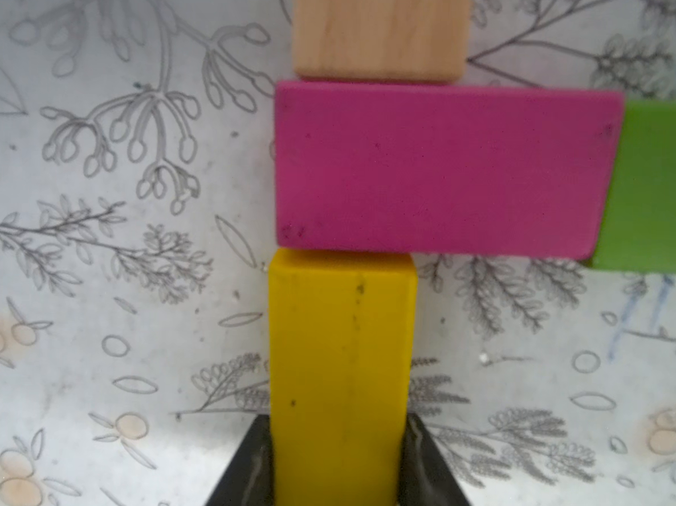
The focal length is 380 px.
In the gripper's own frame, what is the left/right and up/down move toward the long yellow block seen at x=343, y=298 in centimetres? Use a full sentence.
To aim the arm at the long yellow block seen at x=343, y=298, jog it 0.1 centimeters right and 4.1 centimeters up.

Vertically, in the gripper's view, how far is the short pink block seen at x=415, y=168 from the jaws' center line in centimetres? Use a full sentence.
The TCP, moving up or down in the tool frame to center on the short pink block seen at x=415, y=168, needs to go 6.4 centimeters up.

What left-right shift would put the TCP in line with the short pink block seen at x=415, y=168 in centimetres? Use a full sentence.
Measured sideways from the fingers, the position of the short pink block seen at x=415, y=168 is 1.4 centimeters right.

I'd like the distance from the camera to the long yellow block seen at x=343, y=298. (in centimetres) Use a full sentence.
From the look of it, the long yellow block seen at x=343, y=298 is 7.5 centimeters from the camera.

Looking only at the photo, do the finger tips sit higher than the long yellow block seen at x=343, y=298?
No.

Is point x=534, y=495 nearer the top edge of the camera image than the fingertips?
No.

